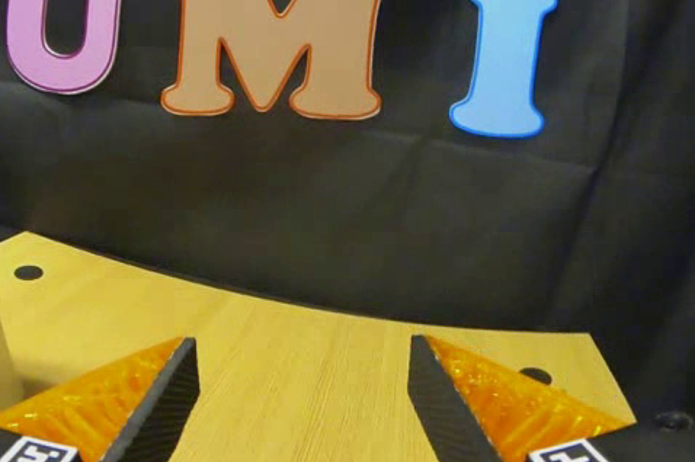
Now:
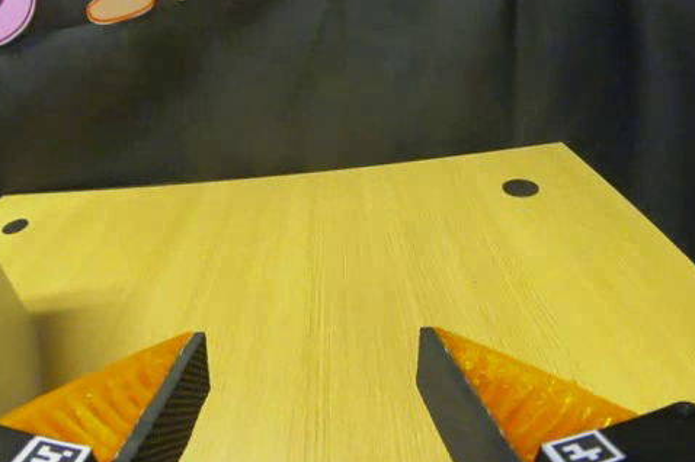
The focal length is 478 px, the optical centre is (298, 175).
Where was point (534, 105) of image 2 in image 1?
[573, 299]
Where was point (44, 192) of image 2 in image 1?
[68, 245]
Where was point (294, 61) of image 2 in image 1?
[352, 203]
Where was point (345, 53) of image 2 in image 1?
[406, 206]
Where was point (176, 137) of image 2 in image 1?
[211, 243]
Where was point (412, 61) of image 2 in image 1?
[469, 230]
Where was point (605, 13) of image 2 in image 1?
[676, 211]
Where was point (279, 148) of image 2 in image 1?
[309, 282]
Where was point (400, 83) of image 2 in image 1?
[450, 249]
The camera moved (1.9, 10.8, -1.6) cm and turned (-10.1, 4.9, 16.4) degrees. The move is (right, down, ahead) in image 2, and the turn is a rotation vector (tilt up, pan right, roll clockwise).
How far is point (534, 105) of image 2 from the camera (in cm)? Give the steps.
Match in image 1: (573, 299)
Lens distortion: too large to triangulate
Depth ≈ 75.7 cm
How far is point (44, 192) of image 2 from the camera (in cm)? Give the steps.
Match in image 1: (68, 245)
Lens distortion: too large to triangulate
Depth ≈ 79.6 cm
